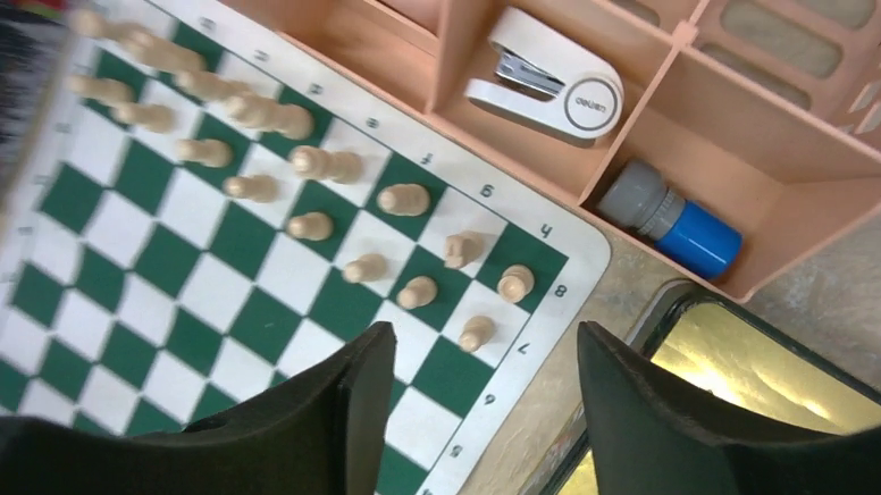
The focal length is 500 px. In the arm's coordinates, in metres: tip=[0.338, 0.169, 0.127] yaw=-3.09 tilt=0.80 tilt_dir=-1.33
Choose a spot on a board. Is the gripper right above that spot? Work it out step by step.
Board: at (175, 305)
Where the gripper would land: (526, 287)
Offset right in the picture: about -0.219 m
Offset up in the picture: about -0.019 m
Picture right, in the arm's axes = (cos(yaw), sin(yaw)) = (cos(-3.09), sin(-3.09)) = (-0.999, -0.052)
Picture up, in the arm's axes = (-sin(yaw), cos(yaw)) = (0.052, -0.999)
Move = offset right * picture right + offset up * picture up = -0.219 * (-0.999, -0.052) + (-0.019) * (0.052, -0.999) = (0.218, 0.030) m
New position = tip + move = (0.338, 0.169) + (0.218, 0.030) = (0.556, 0.199) m
Length of the move = sqrt(0.218^2 + 0.030^2) = 0.220 m
Lined up (within 0.02 m)? 0.220 >= 0.02, so no
